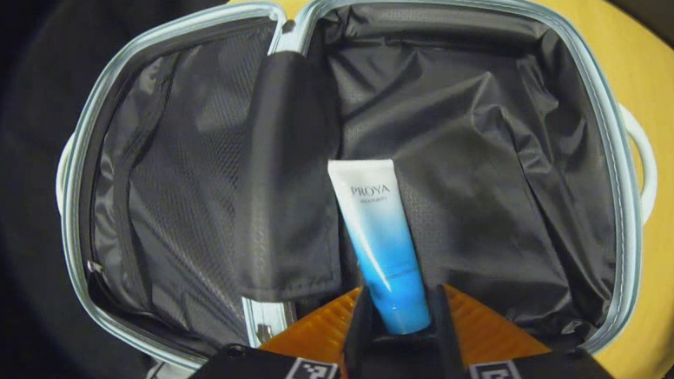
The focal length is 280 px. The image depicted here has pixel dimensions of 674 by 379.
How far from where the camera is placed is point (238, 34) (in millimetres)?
195

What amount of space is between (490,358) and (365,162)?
0.145 metres

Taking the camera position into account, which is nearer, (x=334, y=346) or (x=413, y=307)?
(x=334, y=346)

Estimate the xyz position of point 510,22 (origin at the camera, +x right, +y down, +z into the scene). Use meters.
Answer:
(0.132, -0.160, 0.157)

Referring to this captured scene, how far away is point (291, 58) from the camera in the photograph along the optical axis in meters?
0.150

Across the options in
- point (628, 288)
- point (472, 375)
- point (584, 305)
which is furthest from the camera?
point (584, 305)

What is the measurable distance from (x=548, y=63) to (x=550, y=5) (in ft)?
0.643

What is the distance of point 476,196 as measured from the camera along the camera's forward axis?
0.589 ft

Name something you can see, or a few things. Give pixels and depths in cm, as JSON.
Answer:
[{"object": "tube", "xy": [380, 244], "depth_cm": 16.3}, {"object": "suitcase", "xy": [460, 1], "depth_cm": 15.4}]

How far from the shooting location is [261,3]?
0.176 meters

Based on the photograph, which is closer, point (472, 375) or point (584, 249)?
point (472, 375)

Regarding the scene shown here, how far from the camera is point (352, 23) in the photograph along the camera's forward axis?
0.184 metres

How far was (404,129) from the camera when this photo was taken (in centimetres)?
19.4

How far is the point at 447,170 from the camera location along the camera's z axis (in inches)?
7.32

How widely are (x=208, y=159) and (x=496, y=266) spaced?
0.715 feet

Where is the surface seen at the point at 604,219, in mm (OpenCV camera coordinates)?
(175, 26, 120)

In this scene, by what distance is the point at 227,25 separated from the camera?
19.1cm

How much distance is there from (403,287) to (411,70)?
0.184m
